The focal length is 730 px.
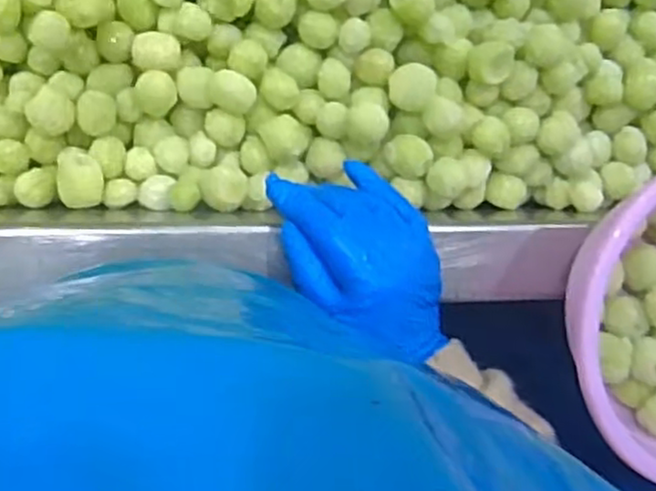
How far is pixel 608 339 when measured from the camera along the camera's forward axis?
497 mm

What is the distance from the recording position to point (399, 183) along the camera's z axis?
52.8 cm

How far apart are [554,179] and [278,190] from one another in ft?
0.827

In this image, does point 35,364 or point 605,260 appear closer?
point 35,364

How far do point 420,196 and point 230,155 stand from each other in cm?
14.1

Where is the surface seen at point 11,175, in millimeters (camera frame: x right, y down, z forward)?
(-220, -49, 494)

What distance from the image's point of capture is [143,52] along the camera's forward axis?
49.9 centimetres

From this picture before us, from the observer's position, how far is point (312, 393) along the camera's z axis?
22.4 cm

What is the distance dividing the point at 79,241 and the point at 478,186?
0.289 m

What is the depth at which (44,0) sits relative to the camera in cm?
49.5

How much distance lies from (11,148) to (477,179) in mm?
333

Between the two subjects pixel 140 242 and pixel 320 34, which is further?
pixel 320 34

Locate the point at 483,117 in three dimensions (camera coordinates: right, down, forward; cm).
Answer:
(11.1, -9.3, 52.4)

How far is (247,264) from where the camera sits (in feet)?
1.491

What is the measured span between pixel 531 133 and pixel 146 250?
0.961 feet

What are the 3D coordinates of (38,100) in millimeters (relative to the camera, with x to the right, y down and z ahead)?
(-198, -99, 486)

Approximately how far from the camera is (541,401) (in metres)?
0.540

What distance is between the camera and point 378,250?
0.425 meters

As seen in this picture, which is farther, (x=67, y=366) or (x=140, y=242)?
(x=140, y=242)

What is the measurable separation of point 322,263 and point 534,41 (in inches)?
9.63

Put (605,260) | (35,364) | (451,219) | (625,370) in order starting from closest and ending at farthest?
(35,364)
(605,260)
(625,370)
(451,219)

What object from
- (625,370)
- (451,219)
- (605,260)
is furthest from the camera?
(451,219)

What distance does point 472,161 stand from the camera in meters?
0.540
